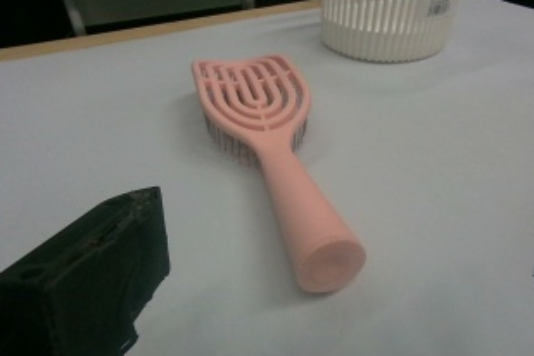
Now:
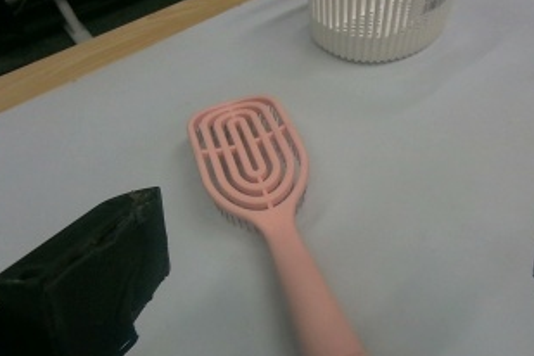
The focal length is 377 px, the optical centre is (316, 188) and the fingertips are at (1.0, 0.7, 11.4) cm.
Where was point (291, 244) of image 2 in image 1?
[285, 158]
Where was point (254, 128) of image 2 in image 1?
[259, 73]
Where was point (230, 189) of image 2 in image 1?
[230, 111]
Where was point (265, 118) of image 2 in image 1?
[271, 67]
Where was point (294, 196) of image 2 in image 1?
[293, 124]
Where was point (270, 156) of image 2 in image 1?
[272, 91]
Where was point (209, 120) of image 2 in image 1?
[216, 65]
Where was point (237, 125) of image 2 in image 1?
[242, 71]
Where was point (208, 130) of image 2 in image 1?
[213, 69]
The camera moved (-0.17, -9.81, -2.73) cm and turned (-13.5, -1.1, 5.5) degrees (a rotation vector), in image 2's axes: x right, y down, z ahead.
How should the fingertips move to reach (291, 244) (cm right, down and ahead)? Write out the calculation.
In image 1: (285, 158)
Lens distortion: small
With the camera's turn undone = (285, 158) rotated by (13.5, 1.1, -5.5) degrees = (284, 68)
Disparity in y = 68 − 244 = -176 px
Pixels from centre = 68 − 188 = -120 px
Depth = (focal length × move down − pixels from centre × move ahead) ÷ disparity = (377 × (-9.81) − (-120) × (-2.73)) ÷ (-176) = (-3698.37 − 327.6) ÷ (-176) = -4025.97 ÷ (-176) = 22.9 cm
Right of the camera = (x − centre x) × depth ÷ focal length = (291 − 316) × 22.9 ÷ 377 = -1.5 cm
Down from the camera = (y − centre y) × depth ÷ focal length = (244 − 188) × 22.9 ÷ 377 = 3.4 cm
Offset = (right, down, depth) − fingertips = (-1.5, 3.4, 22.9) − (1.0, 0.7, 11.4) = (-2.5, 2.7, 11.5) cm
If I closed now, would that point be between the fingertips? no
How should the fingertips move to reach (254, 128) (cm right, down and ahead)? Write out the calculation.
In image 1: (259, 73)
Lens distortion: small
With the camera's turn undone = (259, 73) rotated by (13.5, 1.1, -5.5) degrees = (244, -26)
Disparity in y = -26 − 128 = -154 px
Pixels from centre = -26 − 188 = -214 px
Depth = (focal length × move down − pixels from centre × move ahead) ÷ disparity = (377 × (-9.81) − (-214) × (-2.73)) ÷ (-154) = (-3698.37 − 584.22) ÷ (-154) = -4282.59 ÷ (-154) = 27.8 cm
Right of the camera = (x − centre x) × depth ÷ focal length = (254 − 316) × 27.8 ÷ 377 = -4.6 cm
Down from the camera = (y − centre y) × depth ÷ focal length = (128 − 188) × 27.8 ÷ 377 = -4.4 cm
Offset = (right, down, depth) − fingertips = (-4.6, -4.4, 27.8) − (1.0, 0.7, 11.4) = (-5.6, -5.1, 16.4) cm
If I closed now, would that point be between the fingertips? no
